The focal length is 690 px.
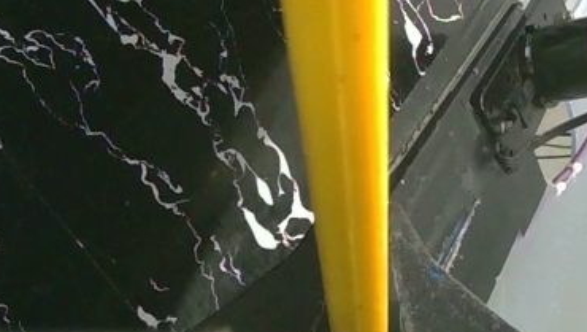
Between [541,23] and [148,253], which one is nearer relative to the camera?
[148,253]

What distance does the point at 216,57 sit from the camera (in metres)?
0.31

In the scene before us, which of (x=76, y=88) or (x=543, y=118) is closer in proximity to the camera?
(x=76, y=88)

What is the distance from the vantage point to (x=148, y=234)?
0.920 feet

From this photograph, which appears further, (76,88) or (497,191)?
(497,191)

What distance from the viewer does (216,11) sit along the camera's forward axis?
0.31 m

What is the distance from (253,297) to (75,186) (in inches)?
7.22

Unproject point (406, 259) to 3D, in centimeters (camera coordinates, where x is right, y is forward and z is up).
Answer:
(1.8, 10.5, -1.4)

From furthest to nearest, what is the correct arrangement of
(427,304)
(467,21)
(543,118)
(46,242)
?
1. (543,118)
2. (467,21)
3. (46,242)
4. (427,304)

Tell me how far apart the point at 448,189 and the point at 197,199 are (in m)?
0.20

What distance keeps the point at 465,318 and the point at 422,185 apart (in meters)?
0.34

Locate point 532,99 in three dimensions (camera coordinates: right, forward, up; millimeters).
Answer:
(188, 519, 52)

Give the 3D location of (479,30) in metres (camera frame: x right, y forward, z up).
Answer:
(0.139, 0.494, 0.100)

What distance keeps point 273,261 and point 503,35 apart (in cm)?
29.1

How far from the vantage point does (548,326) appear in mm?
524

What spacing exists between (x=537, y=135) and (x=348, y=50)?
1.718 feet

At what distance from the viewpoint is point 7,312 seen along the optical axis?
240 millimetres

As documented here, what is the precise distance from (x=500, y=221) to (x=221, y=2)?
0.892 ft

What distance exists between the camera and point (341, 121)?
4.9 centimetres

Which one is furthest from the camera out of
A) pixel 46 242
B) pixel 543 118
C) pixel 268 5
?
pixel 543 118

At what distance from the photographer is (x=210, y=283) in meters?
0.30

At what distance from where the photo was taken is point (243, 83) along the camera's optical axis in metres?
0.32

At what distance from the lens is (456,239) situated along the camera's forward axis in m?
0.44
